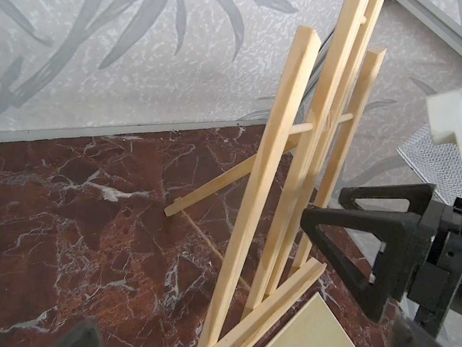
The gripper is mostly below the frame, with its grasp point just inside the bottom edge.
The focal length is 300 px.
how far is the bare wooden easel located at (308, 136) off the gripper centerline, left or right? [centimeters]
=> 5.3 centimeters to the right, more or less.
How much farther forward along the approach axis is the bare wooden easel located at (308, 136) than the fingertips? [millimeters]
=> Around 165 millimeters to go.
